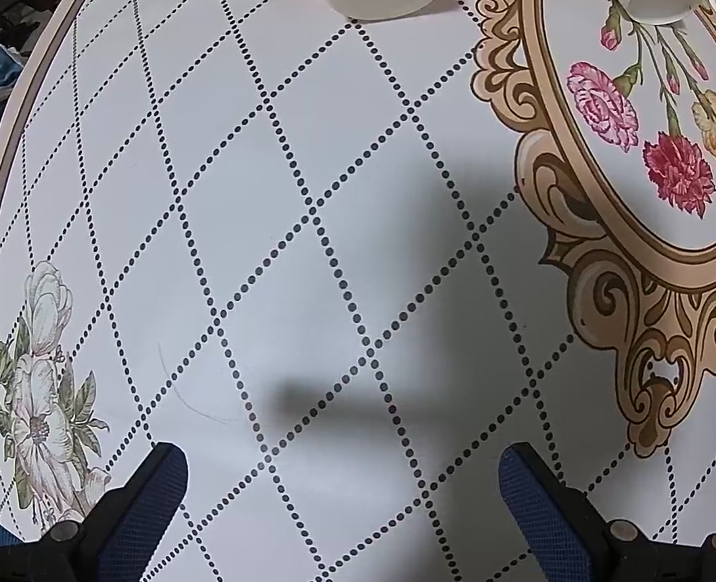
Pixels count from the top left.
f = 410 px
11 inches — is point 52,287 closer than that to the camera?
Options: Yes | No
Yes
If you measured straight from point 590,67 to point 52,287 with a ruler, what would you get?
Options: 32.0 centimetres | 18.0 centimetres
32.0 centimetres
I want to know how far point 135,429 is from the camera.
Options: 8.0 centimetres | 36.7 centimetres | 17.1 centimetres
17.1 centimetres
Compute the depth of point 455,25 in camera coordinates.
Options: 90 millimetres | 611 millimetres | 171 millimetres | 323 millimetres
171 millimetres
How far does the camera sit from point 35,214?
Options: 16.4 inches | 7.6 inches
7.6 inches
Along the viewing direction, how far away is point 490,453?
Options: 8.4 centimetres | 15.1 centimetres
15.1 centimetres
